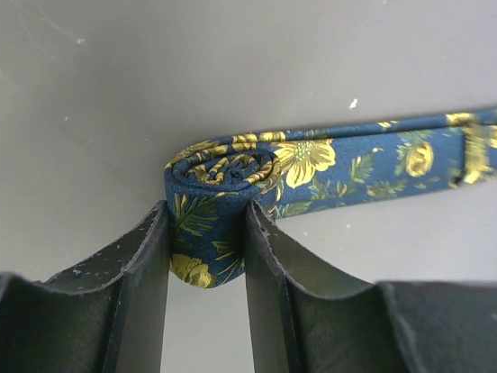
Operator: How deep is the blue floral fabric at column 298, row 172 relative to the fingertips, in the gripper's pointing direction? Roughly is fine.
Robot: about 3 centimeters
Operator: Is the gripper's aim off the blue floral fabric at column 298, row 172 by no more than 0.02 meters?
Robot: nope
